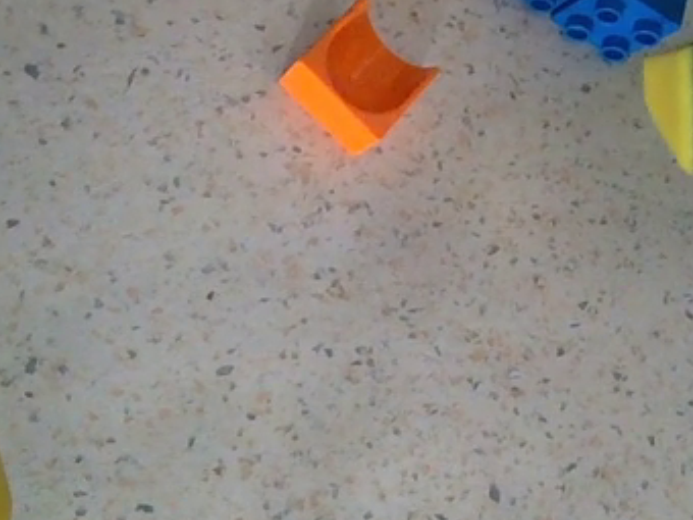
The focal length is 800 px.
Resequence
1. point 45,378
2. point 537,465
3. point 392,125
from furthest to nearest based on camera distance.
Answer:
point 537,465, point 392,125, point 45,378

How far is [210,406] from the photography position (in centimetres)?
21.3

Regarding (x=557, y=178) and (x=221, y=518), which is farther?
(x=557, y=178)

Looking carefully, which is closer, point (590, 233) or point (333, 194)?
point (333, 194)

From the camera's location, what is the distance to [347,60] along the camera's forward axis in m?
0.223

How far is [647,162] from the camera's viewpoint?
0.904 feet

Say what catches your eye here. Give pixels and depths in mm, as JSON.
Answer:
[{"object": "orange lego", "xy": [359, 74], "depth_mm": 225}]

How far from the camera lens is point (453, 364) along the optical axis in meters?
0.240

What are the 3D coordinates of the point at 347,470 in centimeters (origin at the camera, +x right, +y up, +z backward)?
(0.1, -5.7, -22.5)

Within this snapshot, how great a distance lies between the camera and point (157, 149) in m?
0.214

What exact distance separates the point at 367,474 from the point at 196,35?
0.132m

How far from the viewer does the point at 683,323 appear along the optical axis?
0.274m

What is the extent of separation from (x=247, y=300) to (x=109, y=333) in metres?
0.037

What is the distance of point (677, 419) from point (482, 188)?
0.104 m

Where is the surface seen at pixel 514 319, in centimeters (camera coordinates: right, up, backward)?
(5.3, -1.8, -24.9)

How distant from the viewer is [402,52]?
0.802 ft

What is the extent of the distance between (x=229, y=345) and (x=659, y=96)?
0.139m

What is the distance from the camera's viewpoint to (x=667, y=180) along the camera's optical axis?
278 millimetres
